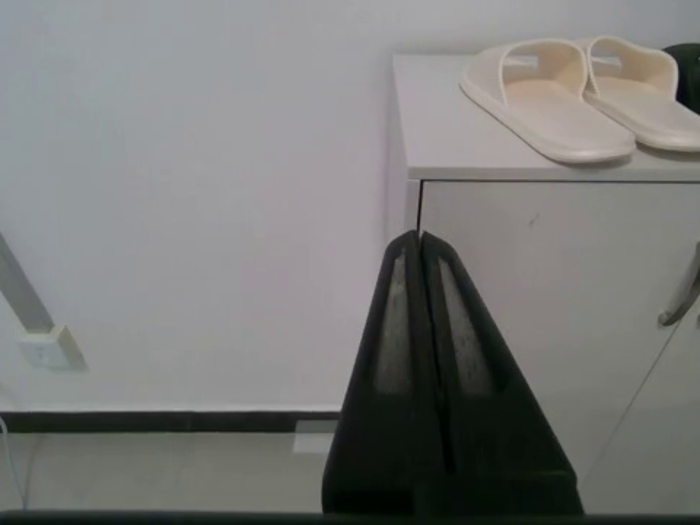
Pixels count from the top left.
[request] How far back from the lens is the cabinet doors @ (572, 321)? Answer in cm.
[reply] about 37.1 centimeters
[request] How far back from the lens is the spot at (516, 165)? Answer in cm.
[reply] about 28.7 centimeters
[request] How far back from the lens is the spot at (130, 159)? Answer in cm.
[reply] about 57.1 centimeters
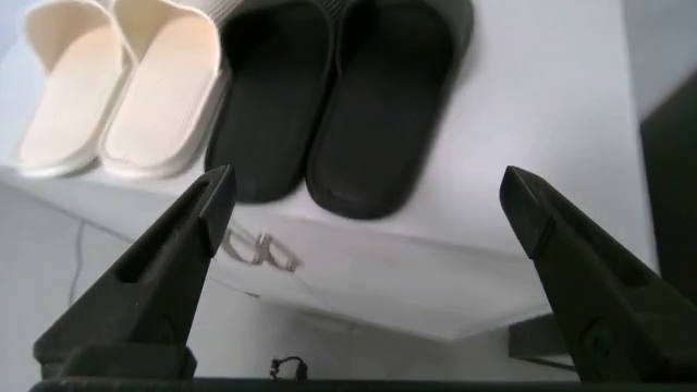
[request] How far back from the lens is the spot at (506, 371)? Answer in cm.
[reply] about 80.8 centimeters
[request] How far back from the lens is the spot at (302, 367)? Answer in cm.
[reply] about 86.9 centimeters
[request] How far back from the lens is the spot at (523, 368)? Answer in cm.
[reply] about 80.1 centimeters
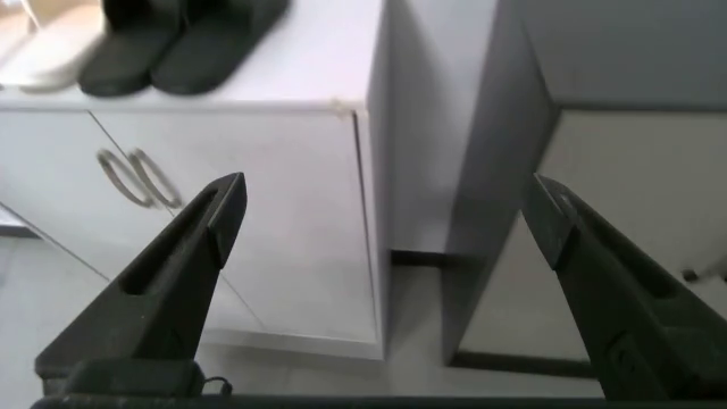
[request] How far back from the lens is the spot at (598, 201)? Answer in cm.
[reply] about 37.2 centimeters
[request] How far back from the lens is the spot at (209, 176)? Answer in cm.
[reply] about 40.4 centimeters
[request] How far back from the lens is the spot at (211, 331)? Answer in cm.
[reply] about 88.4 centimeters
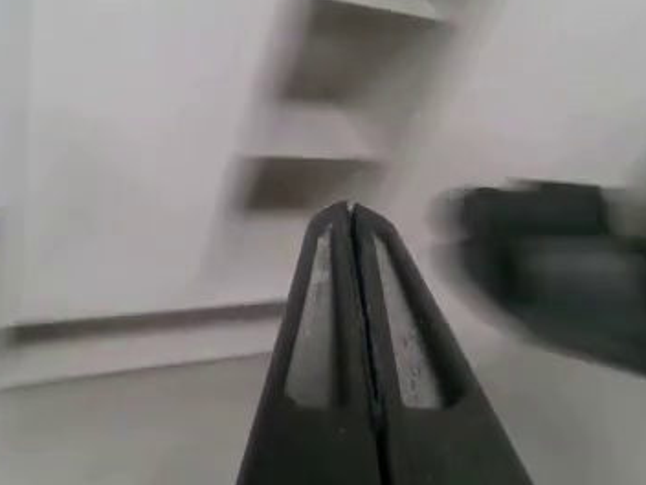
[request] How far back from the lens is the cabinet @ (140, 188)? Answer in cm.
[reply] about 56.4 centimeters
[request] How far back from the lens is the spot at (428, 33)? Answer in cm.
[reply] about 62.7 centimeters
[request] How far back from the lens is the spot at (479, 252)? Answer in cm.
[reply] about 33.2 centimeters
